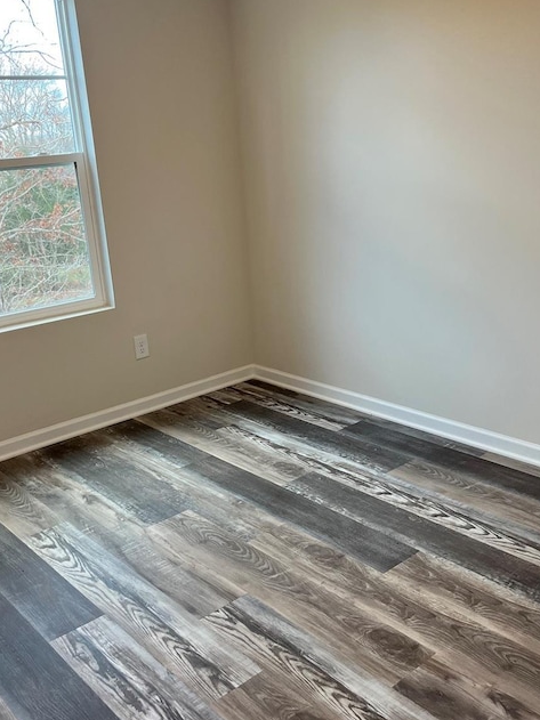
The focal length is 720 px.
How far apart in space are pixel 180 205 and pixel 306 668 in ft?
8.36

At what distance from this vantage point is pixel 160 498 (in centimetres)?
288

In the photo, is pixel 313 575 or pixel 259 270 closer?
pixel 313 575

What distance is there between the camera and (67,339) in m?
3.49

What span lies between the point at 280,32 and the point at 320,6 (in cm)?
29

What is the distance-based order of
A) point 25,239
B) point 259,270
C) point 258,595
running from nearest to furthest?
1. point 258,595
2. point 25,239
3. point 259,270

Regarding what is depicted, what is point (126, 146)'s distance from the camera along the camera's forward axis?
3519mm

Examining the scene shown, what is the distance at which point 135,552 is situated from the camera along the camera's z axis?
2.50 m

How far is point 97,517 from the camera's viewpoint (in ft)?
9.06

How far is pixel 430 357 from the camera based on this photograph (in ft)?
10.7

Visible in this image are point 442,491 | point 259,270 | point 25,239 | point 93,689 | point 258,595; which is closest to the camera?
point 93,689

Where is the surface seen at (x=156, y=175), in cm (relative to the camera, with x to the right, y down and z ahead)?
(-57, -93, 366)

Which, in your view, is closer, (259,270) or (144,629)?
(144,629)

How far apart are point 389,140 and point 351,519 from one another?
1650mm

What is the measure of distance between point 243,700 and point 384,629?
0.46 m

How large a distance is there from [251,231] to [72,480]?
1.74m

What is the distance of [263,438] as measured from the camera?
3.38 m

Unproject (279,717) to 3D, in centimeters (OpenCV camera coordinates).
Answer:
(2, 88, 174)

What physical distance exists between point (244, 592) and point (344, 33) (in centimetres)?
242

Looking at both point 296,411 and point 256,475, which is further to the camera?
point 296,411

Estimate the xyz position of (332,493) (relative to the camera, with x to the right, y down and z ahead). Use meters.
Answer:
(0.25, 0.53, 2.81)

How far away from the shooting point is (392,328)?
11.2 feet

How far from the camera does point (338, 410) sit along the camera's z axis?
3.67 m
